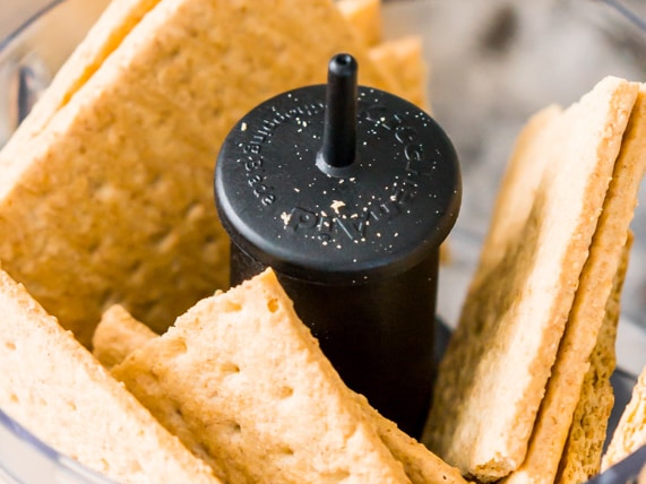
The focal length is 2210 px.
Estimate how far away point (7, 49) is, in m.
0.48
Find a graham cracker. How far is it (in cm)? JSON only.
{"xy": [163, 138], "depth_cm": 45.2}
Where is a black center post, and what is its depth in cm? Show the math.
Location: (346, 225)
Opposite edges: (302, 91), (415, 432)
Size in the image = √((415 - 302)² + (432 - 91)²) = 359 px
Real size ≈ 6.8 cm
Depth = focal length · real size / size in the image = 2210 · 6.8 / 359 = 41.9 cm
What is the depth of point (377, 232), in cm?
41.0
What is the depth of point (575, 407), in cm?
41.5
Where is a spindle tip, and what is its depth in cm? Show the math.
Location: (339, 115)
Opposite edges: (335, 173), (344, 54)
Size in the image = √((344 - 335)² + (173 - 54)²) = 119 px
Real size ≈ 2.2 cm
Depth = focal length · real size / size in the image = 2210 · 2.2 / 119 = 40.9 cm
